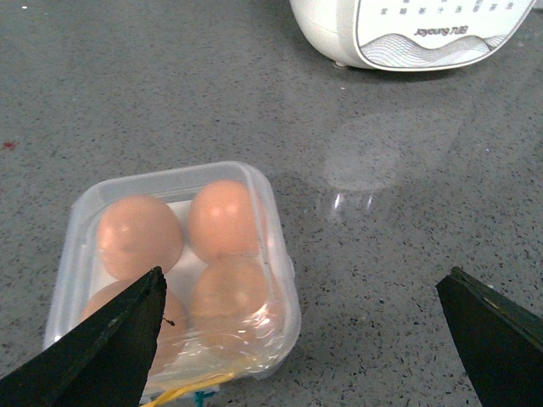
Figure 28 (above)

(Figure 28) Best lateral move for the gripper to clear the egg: right.
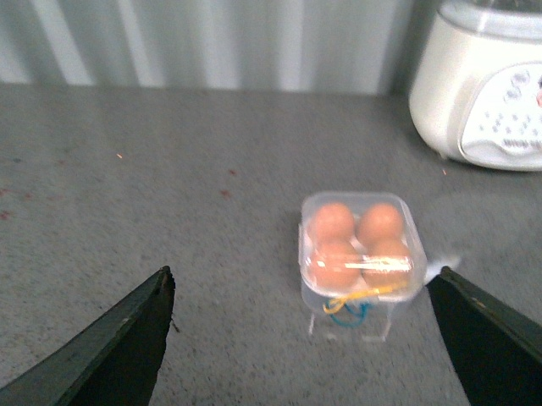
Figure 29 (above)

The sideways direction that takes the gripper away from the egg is left.
